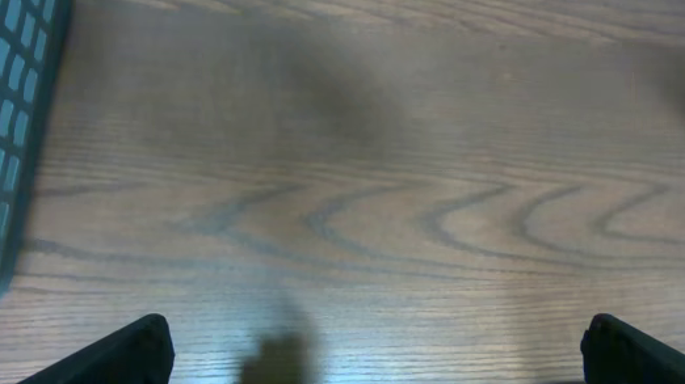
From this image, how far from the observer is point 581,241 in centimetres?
43.7

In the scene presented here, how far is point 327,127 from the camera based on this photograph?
0.426 meters

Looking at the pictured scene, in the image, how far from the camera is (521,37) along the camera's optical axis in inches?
18.76

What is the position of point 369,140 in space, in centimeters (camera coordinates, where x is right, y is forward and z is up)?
(2.8, 42.9, 5.2)

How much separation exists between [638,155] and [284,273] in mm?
418

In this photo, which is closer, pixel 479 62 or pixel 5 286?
pixel 5 286

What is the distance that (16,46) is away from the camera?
332 mm

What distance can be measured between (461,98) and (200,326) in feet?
1.116

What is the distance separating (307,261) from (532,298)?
22.9cm

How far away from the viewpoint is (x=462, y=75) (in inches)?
18.01

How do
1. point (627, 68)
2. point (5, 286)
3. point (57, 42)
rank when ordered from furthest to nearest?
1. point (627, 68)
2. point (57, 42)
3. point (5, 286)

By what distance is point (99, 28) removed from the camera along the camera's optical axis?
41.6 centimetres

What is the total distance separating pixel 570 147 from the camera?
1.501ft

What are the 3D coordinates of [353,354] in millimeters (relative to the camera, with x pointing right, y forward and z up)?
(11, 388, -148)

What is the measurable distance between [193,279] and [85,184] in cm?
12.6

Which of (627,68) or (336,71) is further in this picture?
(627,68)

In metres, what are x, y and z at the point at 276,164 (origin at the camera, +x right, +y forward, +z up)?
(-0.062, 0.413, 0.026)

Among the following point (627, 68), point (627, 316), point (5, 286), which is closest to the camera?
point (5, 286)

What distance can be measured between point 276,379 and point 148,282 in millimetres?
139

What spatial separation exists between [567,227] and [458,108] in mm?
173

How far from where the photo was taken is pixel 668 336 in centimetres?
42.9

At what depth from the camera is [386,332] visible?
1.298ft

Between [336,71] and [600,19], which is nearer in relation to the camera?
[336,71]
